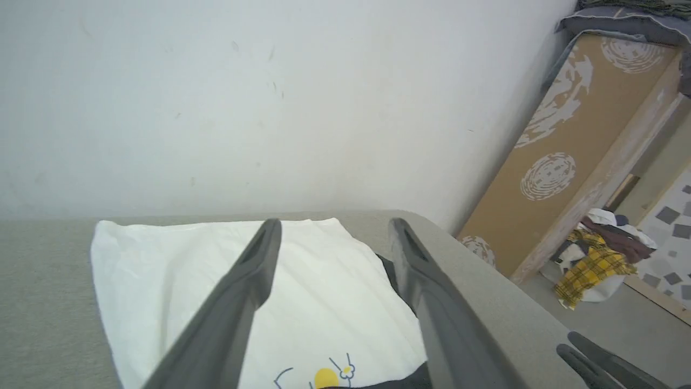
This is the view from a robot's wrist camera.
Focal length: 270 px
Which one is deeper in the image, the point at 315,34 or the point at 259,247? The point at 315,34
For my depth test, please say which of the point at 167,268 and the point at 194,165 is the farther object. The point at 194,165
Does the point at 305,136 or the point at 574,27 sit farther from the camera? The point at 574,27
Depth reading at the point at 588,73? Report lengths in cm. 74.6 cm
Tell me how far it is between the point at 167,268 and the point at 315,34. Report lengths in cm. 45.9 cm
